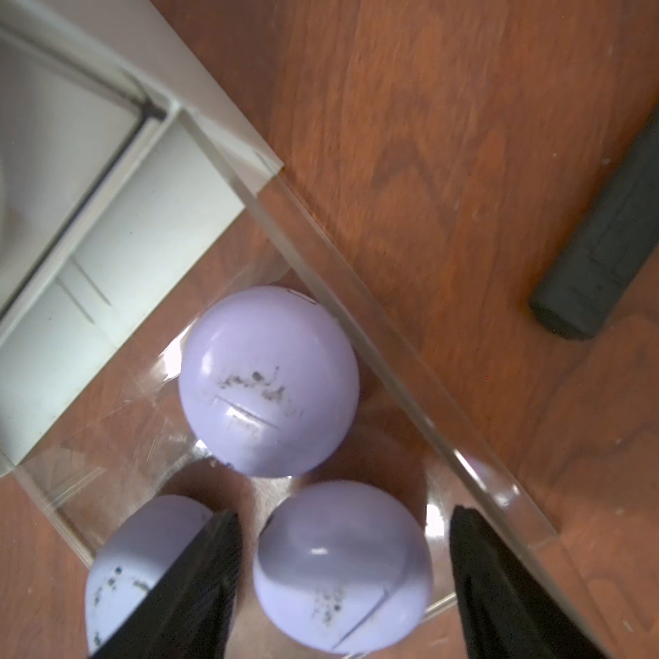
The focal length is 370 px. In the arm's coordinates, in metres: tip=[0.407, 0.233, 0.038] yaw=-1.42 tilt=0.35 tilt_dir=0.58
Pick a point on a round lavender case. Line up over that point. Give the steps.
Round lavender case: at (338, 582)
Going straight down, the gripper lands at: (351, 534)
Gap right in the image ≈ -0.002 m
Gap up in the image ≈ -0.007 m
Image right, in the arm's axes = (cos(yaw), sin(yaw)) = (cos(-1.42), sin(-1.42)) = (0.150, -0.989)
Image up, in the arm's axes = (-sin(yaw), cos(yaw)) = (0.989, 0.150)
Move = gap right × image right + gap up × image up = -0.002 × (0.150, -0.989) + (-0.007) × (0.989, 0.150) = (-0.007, 0.001) m
Target = tip + move = (0.407, 0.233) + (-0.007, 0.001) = (0.400, 0.234) m
Distance to move = √((-0.007)² + 0.001²) = 0.007 m
Lined up before moving (within 0.02 m)? 0.007 < 0.02, so yes
